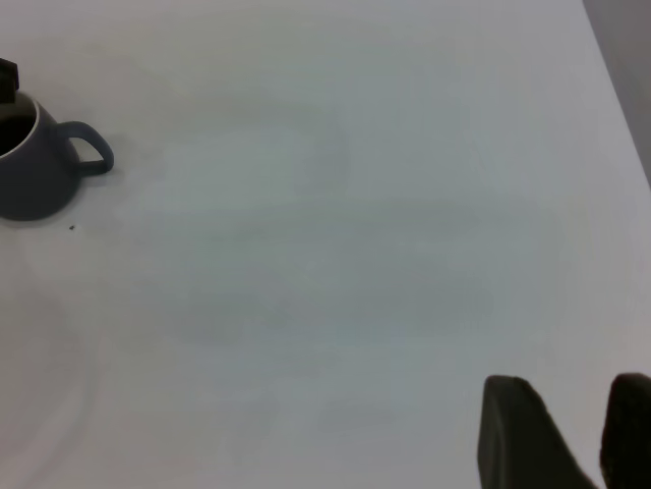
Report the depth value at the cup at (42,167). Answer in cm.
The cup at (42,167) sits about 53.7 cm away.

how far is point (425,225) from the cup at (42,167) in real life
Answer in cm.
That's roughly 33.8 cm.

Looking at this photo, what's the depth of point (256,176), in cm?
I'd estimate 59.0 cm.

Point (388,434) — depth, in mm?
The depth is 465 mm.

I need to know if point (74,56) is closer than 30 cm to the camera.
No.

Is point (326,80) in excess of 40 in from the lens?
No.

